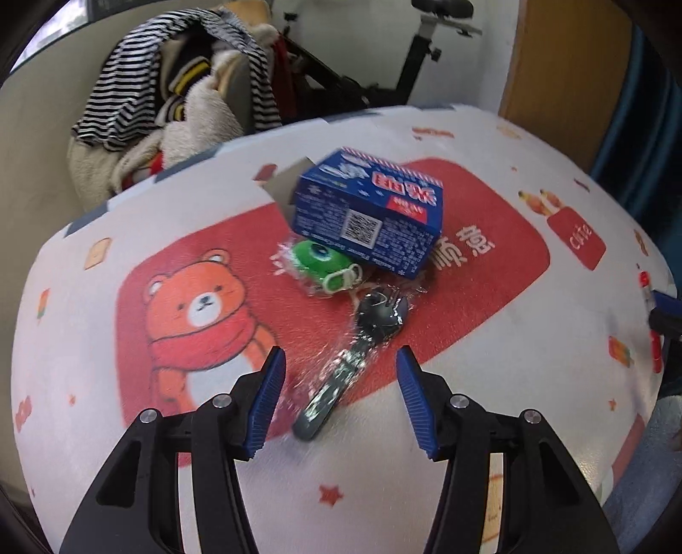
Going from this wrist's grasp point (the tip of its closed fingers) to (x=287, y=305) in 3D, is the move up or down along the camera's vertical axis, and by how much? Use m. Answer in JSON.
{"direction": "up", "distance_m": 0.021}

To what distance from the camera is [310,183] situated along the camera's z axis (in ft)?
0.434

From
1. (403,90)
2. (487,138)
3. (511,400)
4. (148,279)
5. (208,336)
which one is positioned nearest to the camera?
(511,400)

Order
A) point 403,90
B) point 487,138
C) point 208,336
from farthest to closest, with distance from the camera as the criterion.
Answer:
point 403,90, point 487,138, point 208,336

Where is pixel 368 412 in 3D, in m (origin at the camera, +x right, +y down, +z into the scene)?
(0.016, 0.068, 0.126)

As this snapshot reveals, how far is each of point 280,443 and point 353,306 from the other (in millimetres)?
92

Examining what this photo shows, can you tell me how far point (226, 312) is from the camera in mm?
162

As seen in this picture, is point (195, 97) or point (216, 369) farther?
point (195, 97)

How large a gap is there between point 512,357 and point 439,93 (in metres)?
1.149

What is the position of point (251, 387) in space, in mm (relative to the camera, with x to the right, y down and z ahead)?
(-33, 39, 89)

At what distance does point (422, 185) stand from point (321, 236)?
0.079m

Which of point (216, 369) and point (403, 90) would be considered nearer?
point (216, 369)

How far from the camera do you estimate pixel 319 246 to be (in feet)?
0.513

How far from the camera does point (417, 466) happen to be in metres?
0.108

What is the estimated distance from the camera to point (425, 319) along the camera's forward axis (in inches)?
6.15

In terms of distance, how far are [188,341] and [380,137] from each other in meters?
0.310

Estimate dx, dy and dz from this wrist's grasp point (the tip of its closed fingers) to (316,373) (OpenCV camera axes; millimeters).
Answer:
(-12, 15, 8)

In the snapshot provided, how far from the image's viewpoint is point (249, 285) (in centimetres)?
17.3

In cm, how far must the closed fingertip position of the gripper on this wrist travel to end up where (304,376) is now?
2.6

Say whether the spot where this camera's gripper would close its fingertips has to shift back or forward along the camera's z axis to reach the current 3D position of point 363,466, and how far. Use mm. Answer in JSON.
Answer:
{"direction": "back", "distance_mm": 21}

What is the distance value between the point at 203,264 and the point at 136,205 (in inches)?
6.95

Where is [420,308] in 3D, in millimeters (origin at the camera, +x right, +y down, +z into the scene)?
(52, 16, 161)

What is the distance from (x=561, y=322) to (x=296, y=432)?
0.660ft

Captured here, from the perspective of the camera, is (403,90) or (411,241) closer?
(411,241)

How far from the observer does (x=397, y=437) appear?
0.118m

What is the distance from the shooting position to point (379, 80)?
0.869m

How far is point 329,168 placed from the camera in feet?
0.481
